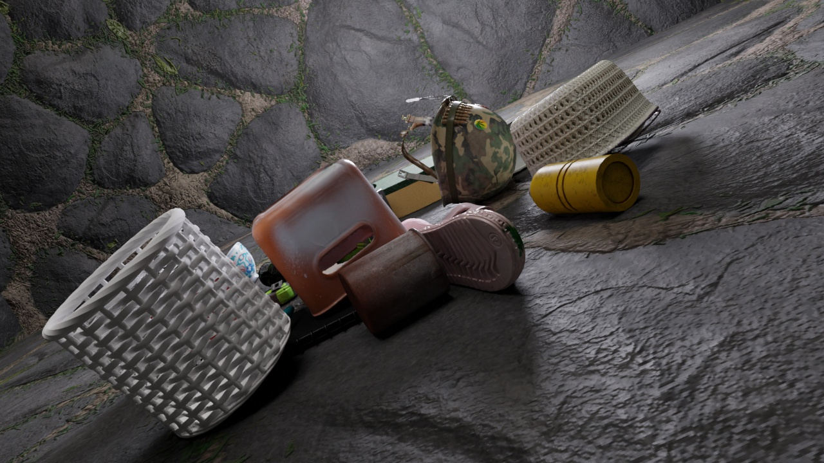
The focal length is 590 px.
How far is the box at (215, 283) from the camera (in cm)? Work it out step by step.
Edges: (147, 288), (260, 289)
Physical size across the view ≈ 18.5 cm
Size in pixels = √((260 - 147)² + (289 - 288)²) = 113 px
Depth = focal length · physical size / size in pixels = 590 · 18.5 / 113 = 96.6 cm
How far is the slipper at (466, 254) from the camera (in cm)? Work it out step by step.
Edges: (457, 214), (504, 290)
Physical size across the view ≈ 10.5 cm
Size in pixels = √((504 - 457)² + (290 - 214)²) = 89 px
Depth = focal length · physical size / size in pixels = 590 · 10.5 / 89 = 69.6 cm
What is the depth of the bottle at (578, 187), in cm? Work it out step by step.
Edges: (529, 186), (640, 182)
Physical size across the view ≈ 14.5 cm
Size in pixels = √((640 - 529)² + (186 - 182)²) = 111 px
Depth = focal length · physical size / size in pixels = 590 · 14.5 / 111 = 77.1 cm
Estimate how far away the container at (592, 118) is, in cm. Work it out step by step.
Edges: (522, 160), (636, 87)
Physical size across the view ≈ 21.6 cm
Size in pixels = √((636 - 522)² + (160 - 87)²) = 135 px
Depth = focal length · physical size / size in pixels = 590 · 21.6 / 135 = 94.4 cm
